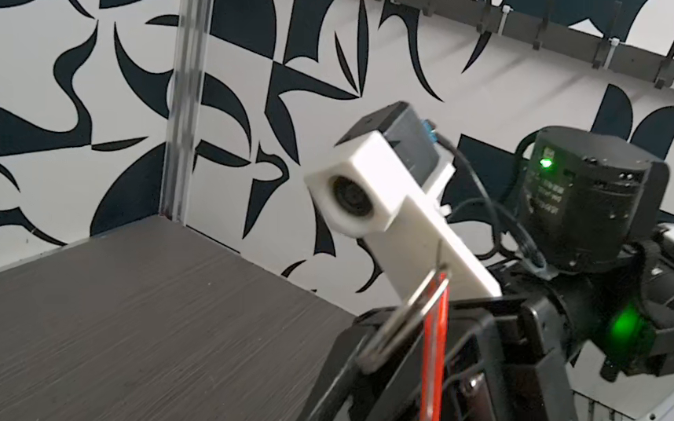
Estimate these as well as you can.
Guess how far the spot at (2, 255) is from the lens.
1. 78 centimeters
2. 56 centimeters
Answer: 1.
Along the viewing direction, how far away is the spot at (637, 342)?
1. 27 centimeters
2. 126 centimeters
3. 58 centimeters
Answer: 1.
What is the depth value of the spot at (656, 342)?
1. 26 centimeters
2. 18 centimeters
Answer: 1.
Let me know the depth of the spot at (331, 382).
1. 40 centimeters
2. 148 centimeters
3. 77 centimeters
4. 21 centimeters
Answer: 4.
